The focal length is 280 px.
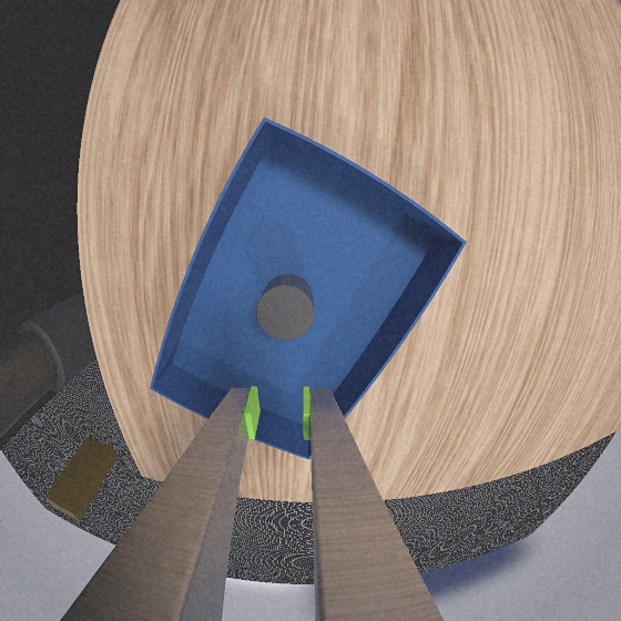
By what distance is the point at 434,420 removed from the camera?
25.3 centimetres

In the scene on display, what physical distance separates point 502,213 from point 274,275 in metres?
0.196

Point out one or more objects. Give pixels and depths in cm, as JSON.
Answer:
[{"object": "tray", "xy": [316, 243], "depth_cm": 19.0}, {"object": "cylinder", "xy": [286, 307], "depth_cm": 17.0}]

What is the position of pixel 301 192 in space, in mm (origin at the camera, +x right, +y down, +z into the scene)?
(-6, -81, 178)

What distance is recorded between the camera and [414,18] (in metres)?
0.126

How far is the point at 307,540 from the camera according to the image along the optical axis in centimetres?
196.4

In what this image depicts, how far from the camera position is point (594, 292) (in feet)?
0.683

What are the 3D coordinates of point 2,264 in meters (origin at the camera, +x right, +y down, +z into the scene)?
(-0.523, -0.078, 0.255)

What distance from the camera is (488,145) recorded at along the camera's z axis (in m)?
0.165

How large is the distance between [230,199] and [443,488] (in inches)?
16.53

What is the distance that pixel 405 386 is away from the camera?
236 millimetres

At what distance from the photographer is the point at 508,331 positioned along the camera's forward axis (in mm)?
220

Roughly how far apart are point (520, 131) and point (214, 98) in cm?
25.5

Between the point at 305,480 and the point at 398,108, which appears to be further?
the point at 305,480

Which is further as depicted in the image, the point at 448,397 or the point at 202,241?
the point at 448,397

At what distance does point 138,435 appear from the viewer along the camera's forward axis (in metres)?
0.258

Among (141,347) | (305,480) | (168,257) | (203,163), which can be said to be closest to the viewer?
(203,163)

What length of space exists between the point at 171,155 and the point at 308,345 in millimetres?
183
